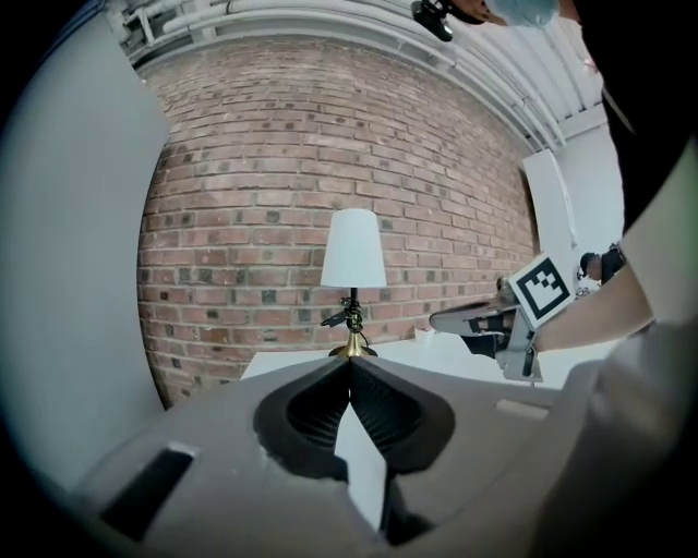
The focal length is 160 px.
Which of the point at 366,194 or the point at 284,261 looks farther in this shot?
the point at 366,194

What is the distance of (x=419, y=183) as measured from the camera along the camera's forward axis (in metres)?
0.569

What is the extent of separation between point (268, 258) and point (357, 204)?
0.322 meters

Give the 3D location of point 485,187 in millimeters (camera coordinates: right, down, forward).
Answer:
(757, -493, 689)

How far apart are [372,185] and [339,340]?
52.7cm

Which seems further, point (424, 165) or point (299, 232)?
point (424, 165)

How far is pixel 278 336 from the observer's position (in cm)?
45.4

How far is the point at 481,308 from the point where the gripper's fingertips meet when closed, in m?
0.184

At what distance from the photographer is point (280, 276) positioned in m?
0.455

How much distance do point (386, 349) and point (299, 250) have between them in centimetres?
40.8

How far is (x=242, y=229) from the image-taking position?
1.391 ft

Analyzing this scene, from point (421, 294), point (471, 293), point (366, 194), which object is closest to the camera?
point (366, 194)

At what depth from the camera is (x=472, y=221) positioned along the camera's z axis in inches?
25.53

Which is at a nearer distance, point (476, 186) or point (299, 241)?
point (299, 241)

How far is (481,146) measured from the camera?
0.703 meters

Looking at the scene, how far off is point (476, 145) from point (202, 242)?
1.426m

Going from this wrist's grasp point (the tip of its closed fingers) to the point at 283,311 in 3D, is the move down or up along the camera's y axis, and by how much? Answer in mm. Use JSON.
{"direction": "down", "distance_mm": 47}

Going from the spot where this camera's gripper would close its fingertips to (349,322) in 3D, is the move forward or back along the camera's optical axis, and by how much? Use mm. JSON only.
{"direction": "forward", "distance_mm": 289}

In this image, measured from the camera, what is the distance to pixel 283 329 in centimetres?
45.8

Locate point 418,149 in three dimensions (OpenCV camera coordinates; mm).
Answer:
(296, -544, 570)

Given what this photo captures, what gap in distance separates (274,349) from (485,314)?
51.6 centimetres

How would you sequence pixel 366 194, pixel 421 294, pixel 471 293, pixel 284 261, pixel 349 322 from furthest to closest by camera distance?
pixel 471 293 > pixel 421 294 > pixel 366 194 > pixel 284 261 > pixel 349 322

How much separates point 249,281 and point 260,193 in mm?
268

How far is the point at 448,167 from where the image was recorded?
2.014ft

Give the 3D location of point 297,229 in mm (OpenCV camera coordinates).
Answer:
(-153, -141, 464)

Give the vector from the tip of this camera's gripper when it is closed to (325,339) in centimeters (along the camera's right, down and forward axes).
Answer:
(-8.0, 14.1, 37.9)

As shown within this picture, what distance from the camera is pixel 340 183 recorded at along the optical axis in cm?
49.2
